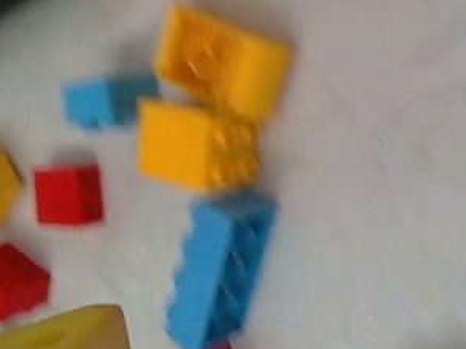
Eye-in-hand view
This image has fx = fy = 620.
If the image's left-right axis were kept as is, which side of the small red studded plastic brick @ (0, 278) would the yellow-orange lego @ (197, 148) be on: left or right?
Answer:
right
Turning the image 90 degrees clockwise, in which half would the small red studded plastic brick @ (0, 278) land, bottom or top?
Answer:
top
